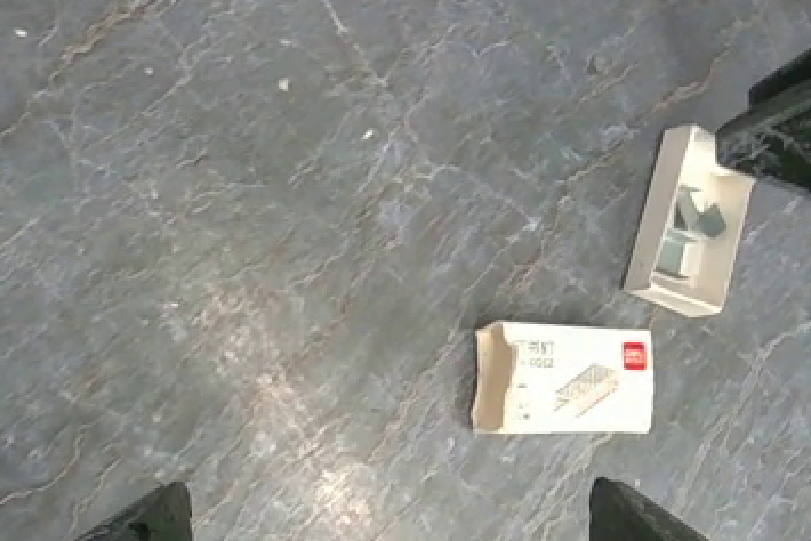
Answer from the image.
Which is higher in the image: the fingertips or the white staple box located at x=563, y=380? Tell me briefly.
The white staple box located at x=563, y=380 is higher in the image.
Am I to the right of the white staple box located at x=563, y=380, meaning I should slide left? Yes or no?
no
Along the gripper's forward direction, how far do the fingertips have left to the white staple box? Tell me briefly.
About 84 millimetres, forward only.
